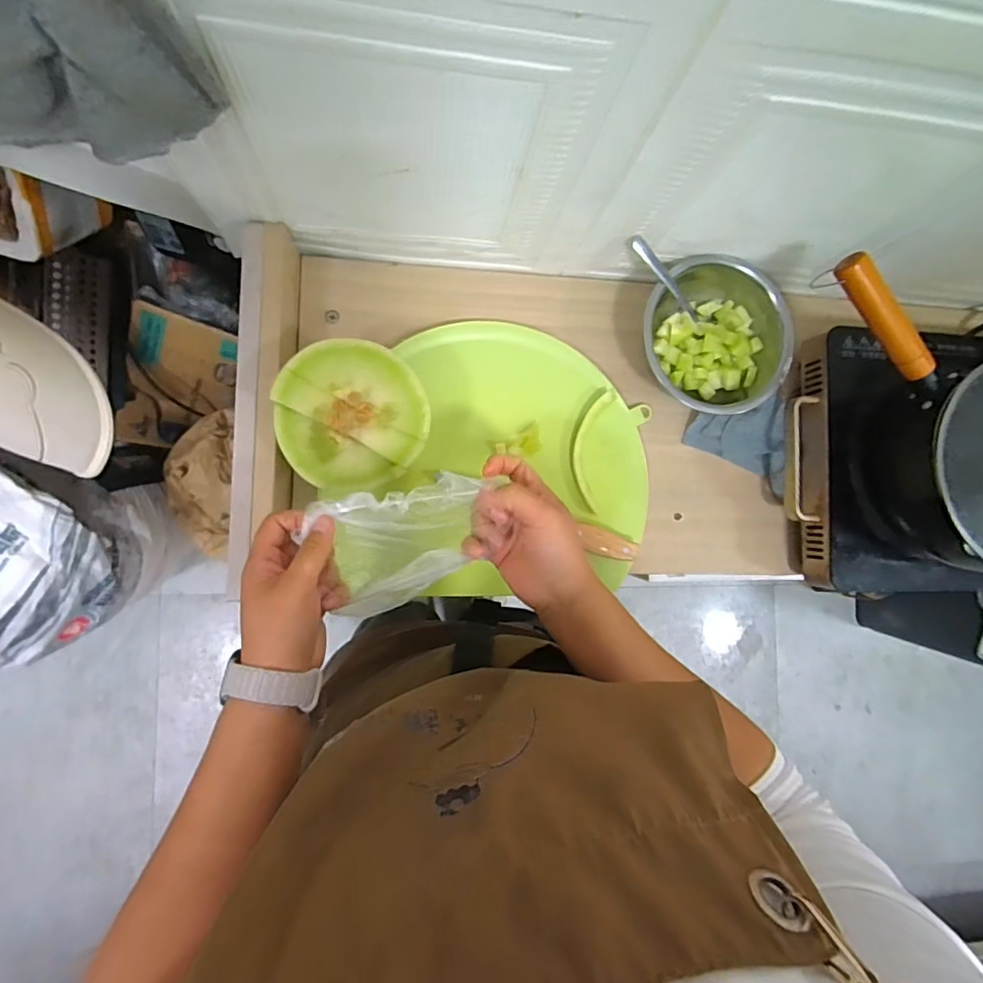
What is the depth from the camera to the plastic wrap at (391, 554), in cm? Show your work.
Opposite edges: (299, 531), (484, 488)
True size across the view ≈ 15.2 cm
Apparent size = √((484 - 299)² + (531 - 488)²) = 190 px
Focal length ≈ 520 px
Depth = focal length · true size / apparent size = 520 · 15.2 / 190 = 41.6 cm
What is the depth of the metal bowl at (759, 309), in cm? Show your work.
Opposite edges: (719, 254), (719, 415)
True size across the view ≈ 17.0 cm
Apparent size = 415 - 254 = 161 px
Depth = focal length · true size / apparent size = 520 · 17.0 / 161 = 54.9 cm
